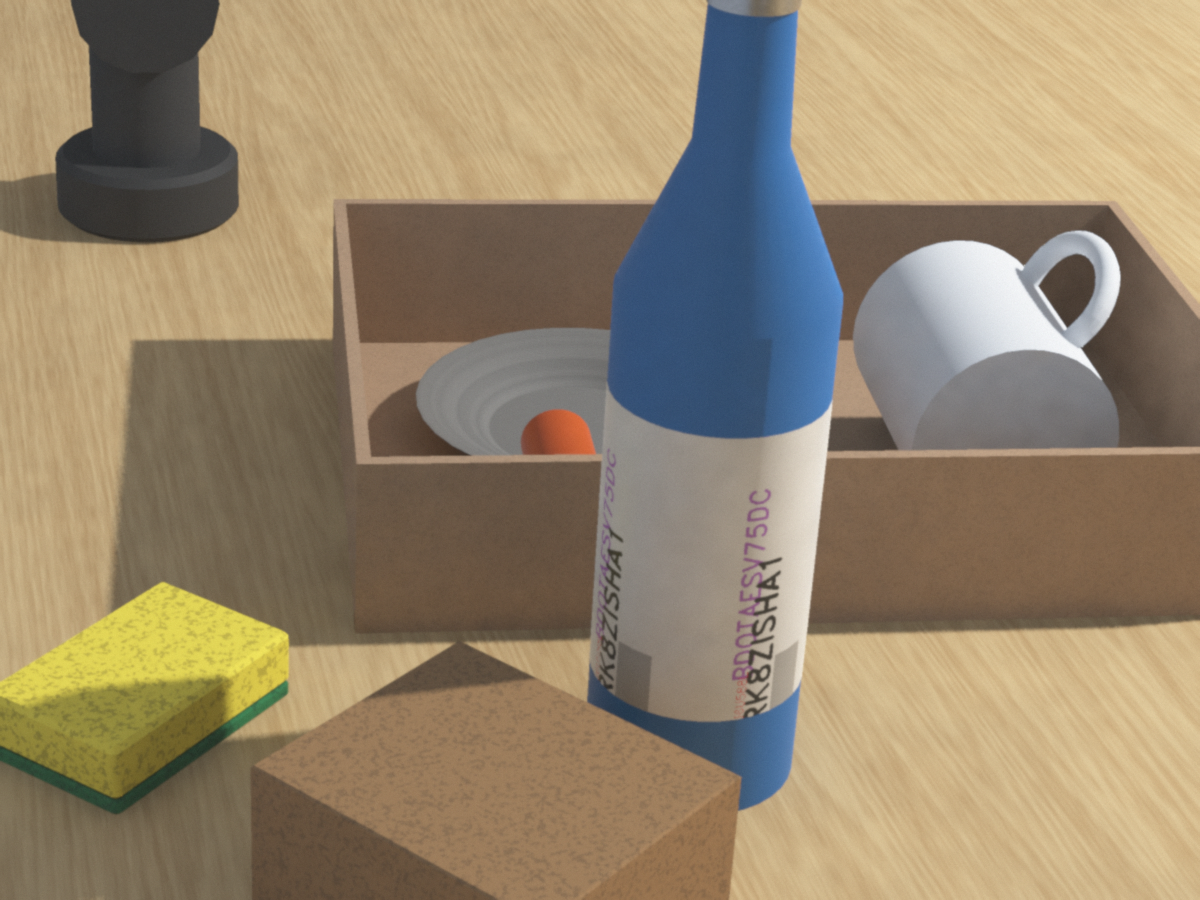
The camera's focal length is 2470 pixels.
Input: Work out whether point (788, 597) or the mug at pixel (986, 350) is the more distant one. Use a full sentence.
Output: Of point (788, 597) and the mug at pixel (986, 350), the more distant from the viewpoint is the mug at pixel (986, 350).
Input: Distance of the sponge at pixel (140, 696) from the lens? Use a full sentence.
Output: The camera is separated from the sponge at pixel (140, 696) by 0.865 m.
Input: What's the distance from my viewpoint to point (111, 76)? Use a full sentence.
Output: The distance from the camera to point (111, 76) comes out to 1.259 m.
